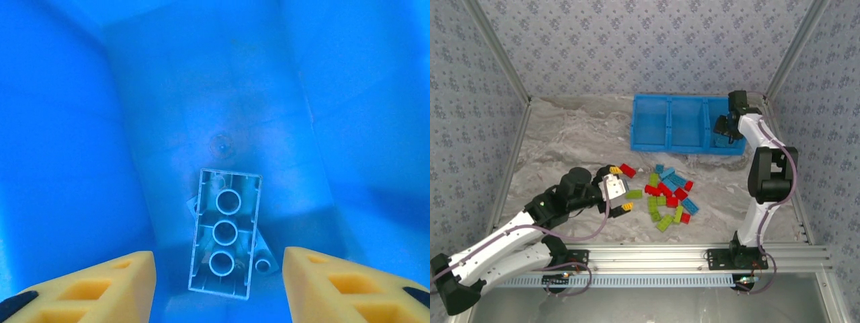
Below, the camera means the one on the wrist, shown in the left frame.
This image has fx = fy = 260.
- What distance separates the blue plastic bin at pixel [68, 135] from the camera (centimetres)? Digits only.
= 12.4
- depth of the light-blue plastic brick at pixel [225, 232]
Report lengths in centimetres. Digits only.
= 14.2
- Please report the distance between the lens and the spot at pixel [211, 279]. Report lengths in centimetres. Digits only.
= 14.1
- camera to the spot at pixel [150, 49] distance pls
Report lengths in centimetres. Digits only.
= 18.7
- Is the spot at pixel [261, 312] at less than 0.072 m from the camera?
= nope
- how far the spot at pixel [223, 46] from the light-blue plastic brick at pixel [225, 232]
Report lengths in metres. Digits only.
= 0.124
